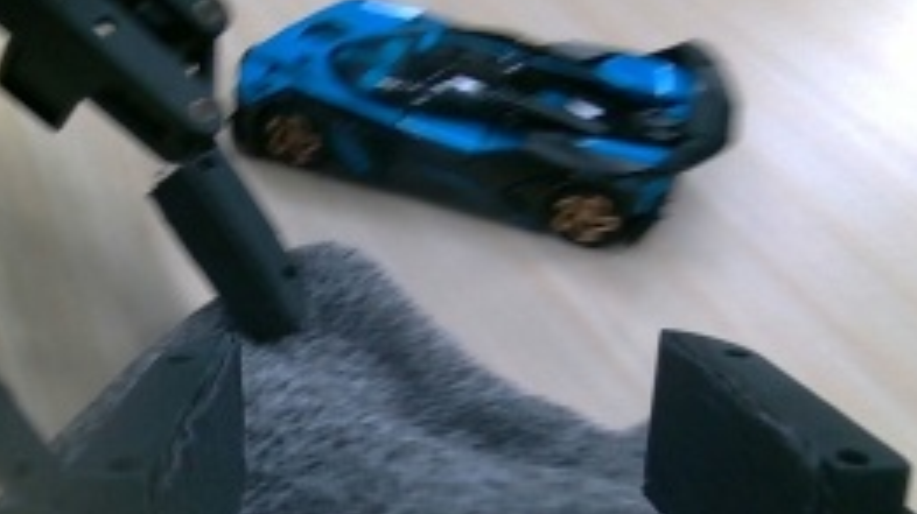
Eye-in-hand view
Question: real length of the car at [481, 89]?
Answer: 13.9 centimetres

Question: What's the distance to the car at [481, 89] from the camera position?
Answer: 21.9 centimetres

